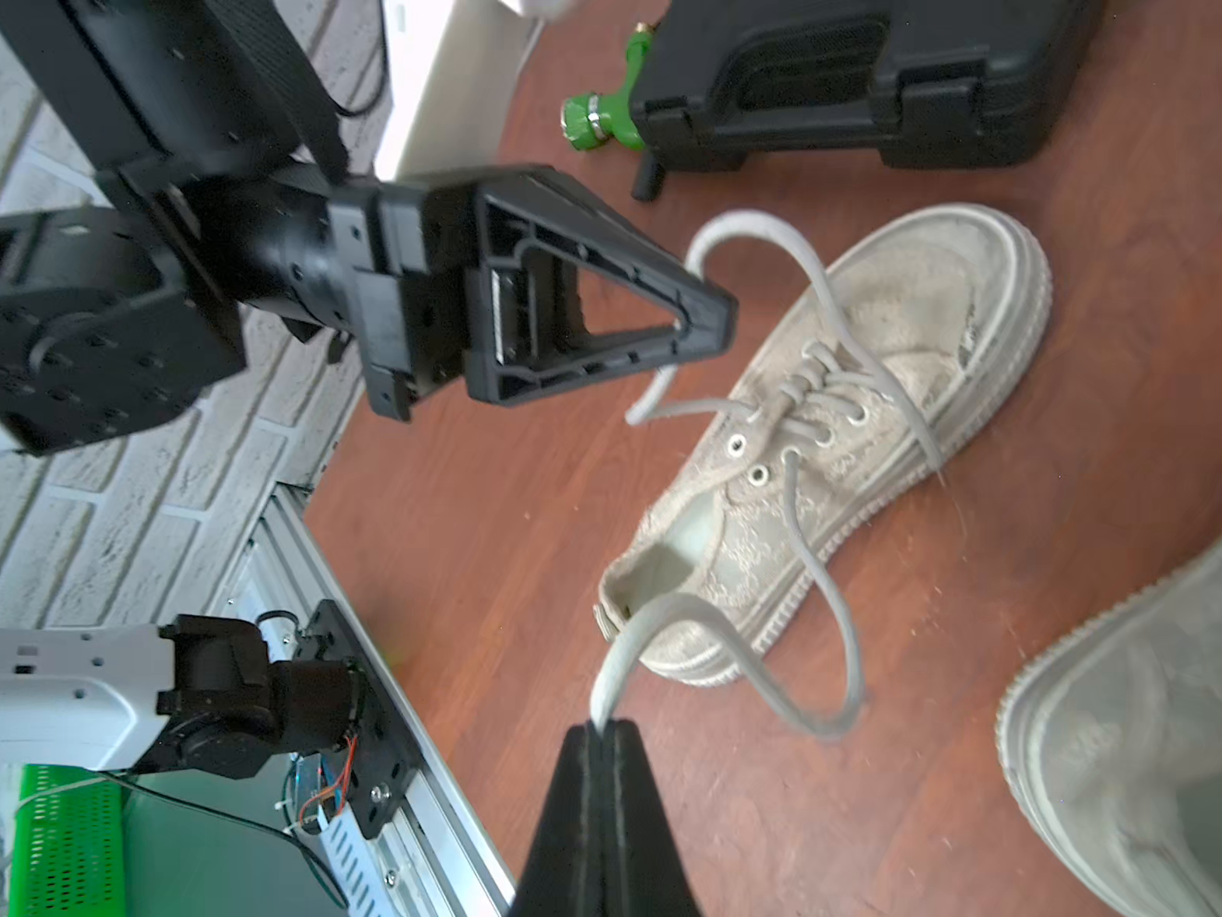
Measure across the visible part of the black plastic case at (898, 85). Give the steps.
Real size ≈ 22.2 cm
Endpoints: (635, 85), (1069, 85)
Size in pixels = 1069 - 635 = 434 px
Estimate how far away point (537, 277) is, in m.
0.17
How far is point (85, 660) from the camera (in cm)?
30.3
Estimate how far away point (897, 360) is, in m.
0.22
